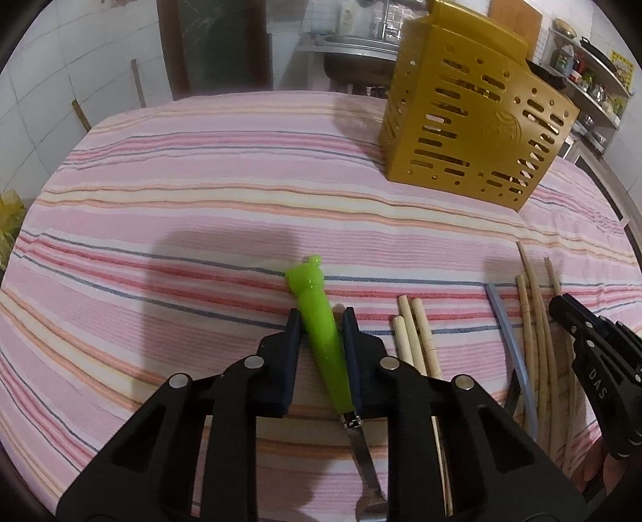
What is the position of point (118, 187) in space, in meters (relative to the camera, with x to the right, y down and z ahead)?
(-0.188, -0.064, 0.167)

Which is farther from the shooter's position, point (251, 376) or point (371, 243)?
point (371, 243)

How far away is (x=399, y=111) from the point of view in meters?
0.162

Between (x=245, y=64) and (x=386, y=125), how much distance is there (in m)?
1.368

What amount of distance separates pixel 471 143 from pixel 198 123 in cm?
27.0

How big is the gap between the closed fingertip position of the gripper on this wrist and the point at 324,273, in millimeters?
26

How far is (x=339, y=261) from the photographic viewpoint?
14.3cm

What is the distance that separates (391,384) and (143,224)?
18.2 cm

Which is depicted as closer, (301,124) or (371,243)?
(371,243)

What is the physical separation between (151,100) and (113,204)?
5.382 ft

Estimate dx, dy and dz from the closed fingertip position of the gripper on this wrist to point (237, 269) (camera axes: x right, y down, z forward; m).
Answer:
(-0.047, -0.027, 0.004)

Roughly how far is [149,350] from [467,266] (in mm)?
201

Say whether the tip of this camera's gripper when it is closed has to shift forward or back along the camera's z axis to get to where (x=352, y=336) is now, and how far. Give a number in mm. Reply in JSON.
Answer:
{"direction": "back", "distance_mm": 37}

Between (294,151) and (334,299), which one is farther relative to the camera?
(294,151)

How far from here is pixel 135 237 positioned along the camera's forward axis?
0.140 meters

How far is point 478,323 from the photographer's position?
0.408ft

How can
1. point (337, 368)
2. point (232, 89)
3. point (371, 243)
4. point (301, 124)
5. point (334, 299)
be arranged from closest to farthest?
point (337, 368), point (334, 299), point (371, 243), point (301, 124), point (232, 89)

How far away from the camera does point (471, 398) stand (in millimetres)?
54

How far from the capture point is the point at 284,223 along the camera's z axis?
0.155 meters

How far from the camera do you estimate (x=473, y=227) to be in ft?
0.548

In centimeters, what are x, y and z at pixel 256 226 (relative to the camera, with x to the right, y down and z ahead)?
(-4.0, -1.9, 15.2)

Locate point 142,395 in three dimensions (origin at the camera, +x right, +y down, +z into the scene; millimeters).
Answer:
(-94, 73, 89)

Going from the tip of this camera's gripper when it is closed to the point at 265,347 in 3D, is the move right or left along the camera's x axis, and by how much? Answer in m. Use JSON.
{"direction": "left", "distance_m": 0.020}

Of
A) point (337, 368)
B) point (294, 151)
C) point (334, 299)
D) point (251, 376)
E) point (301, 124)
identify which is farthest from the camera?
point (301, 124)

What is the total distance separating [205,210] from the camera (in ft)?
0.514

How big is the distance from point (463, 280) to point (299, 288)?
0.103m

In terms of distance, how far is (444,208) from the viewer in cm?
17.6
